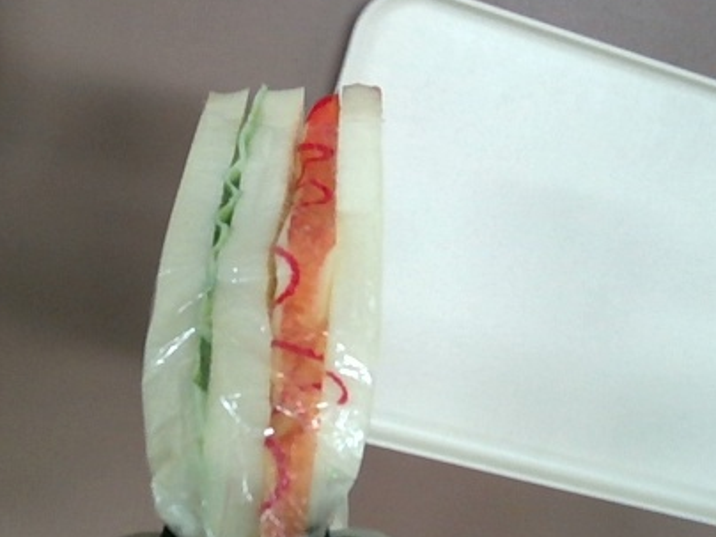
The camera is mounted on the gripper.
Estimate the distance from the camera to the surface at 520,351.
42.8 cm.
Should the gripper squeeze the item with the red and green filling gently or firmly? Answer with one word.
Gently
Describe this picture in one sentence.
A sandwich in clear plastic wrap, with white bread and green and red-orange filling, is seen from above next to a white tray.
distance from the sandwich at 268,371 to the surface at 557,381?
34.4 cm.
quick q: the sandwich at 268,371 under 20 cm from the cam? Answer yes or no.
Yes.
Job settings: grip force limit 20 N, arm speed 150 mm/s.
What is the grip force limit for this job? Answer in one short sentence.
The grip force limit is 20 N.
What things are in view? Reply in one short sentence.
A sandwich in clear wrap and a white tray on a brownish-grey surface.
